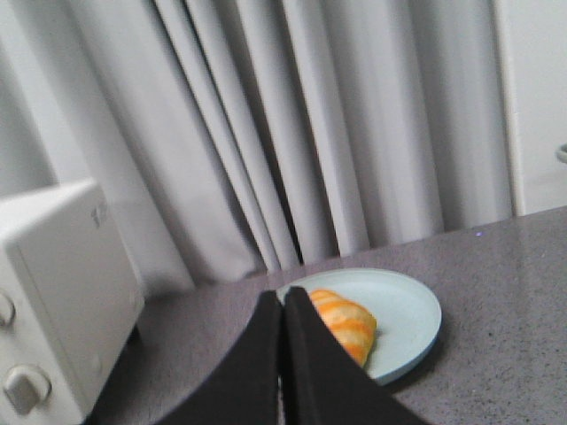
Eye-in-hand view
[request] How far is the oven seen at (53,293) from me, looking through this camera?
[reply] 37 cm.
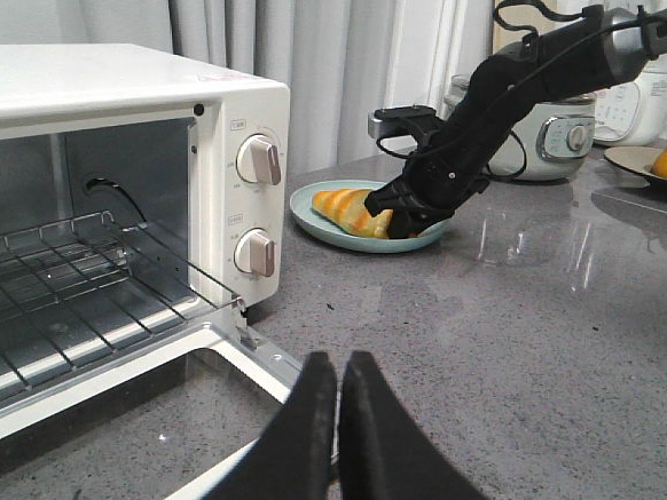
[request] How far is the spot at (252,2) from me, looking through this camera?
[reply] 70 cm.
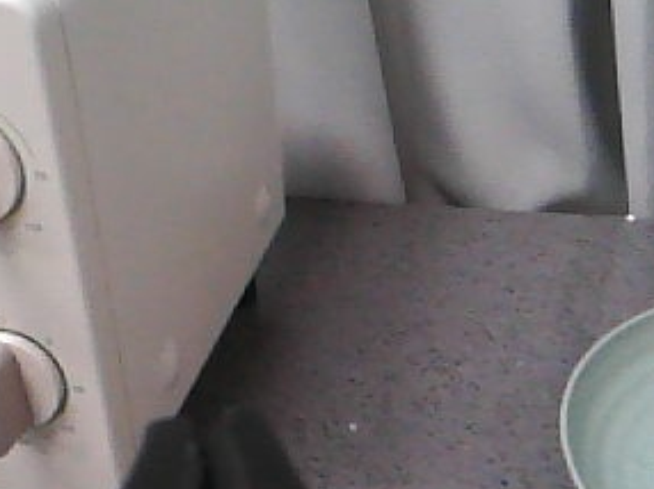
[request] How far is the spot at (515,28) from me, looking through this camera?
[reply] 57 cm.
